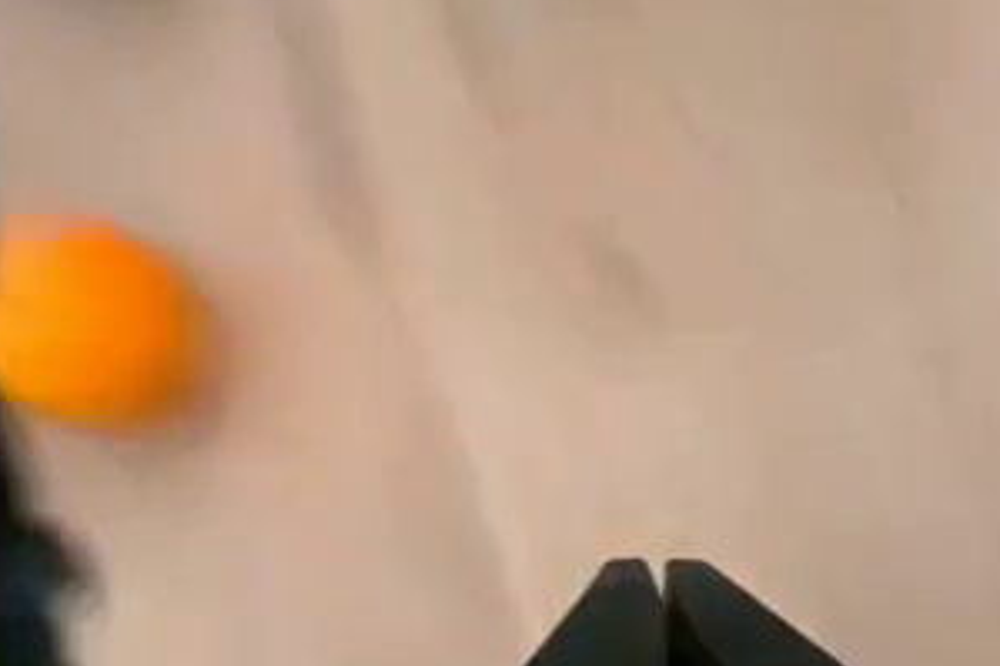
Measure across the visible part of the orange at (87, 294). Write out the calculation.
Actual size ~ 6.8 cm
Opposite edges: (26, 408), (121, 231)
Size in the image = sqrt((121 - 26)**2 + (408 - 231)**2) = 201 px
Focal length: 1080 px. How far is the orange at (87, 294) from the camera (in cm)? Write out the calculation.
Distance = focal length * actual size / size in the image = 1080 * 6.8 / 201 = 36.5 cm
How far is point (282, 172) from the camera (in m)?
0.395
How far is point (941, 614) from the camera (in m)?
0.294
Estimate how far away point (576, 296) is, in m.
0.345
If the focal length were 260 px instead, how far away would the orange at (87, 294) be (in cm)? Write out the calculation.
Distance = focal length * actual size / size in the image = 260 * 6.8 / 201 = 8.8 cm
